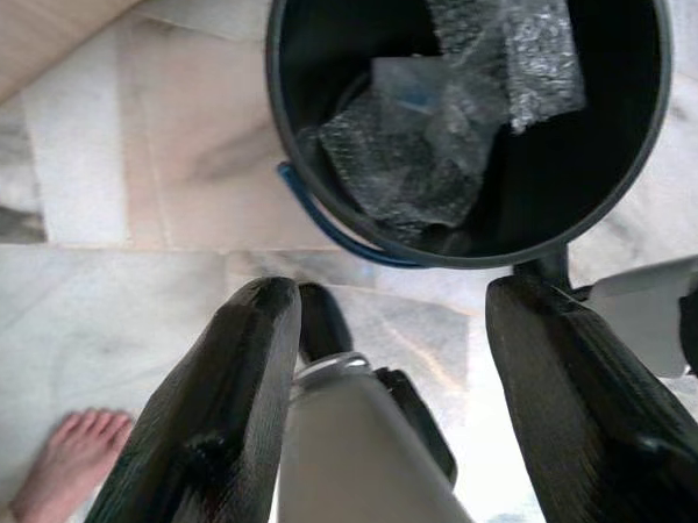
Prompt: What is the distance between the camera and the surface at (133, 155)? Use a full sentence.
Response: Looking through the camera, the surface at (133, 155) is about 60.4 centimetres away.

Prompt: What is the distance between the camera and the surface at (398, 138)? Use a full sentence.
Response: Looking through the camera, the surface at (398, 138) is about 55.8 centimetres away.

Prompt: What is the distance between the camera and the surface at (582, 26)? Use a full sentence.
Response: Looking through the camera, the surface at (582, 26) is about 39.5 centimetres away.

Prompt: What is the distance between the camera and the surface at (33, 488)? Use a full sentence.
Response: Looking through the camera, the surface at (33, 488) is about 61.0 centimetres away.

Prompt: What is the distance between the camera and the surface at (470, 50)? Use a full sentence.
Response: Looking through the camera, the surface at (470, 50) is about 41.7 centimetres away.

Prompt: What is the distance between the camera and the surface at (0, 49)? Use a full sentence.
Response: Looking through the camera, the surface at (0, 49) is about 46.6 centimetres away.

